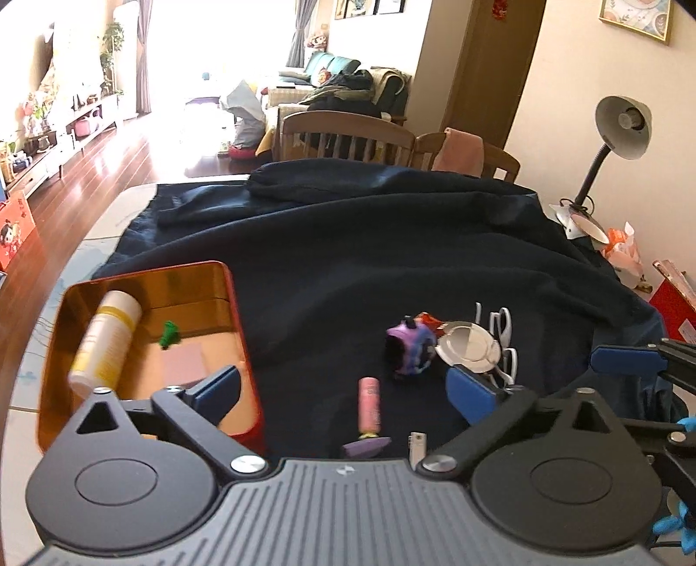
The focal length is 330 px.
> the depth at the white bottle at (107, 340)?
approximately 230 mm
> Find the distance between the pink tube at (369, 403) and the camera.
approximately 274 mm
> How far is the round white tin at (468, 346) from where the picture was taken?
approximately 322 mm
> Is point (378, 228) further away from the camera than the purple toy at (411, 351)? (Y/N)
Y
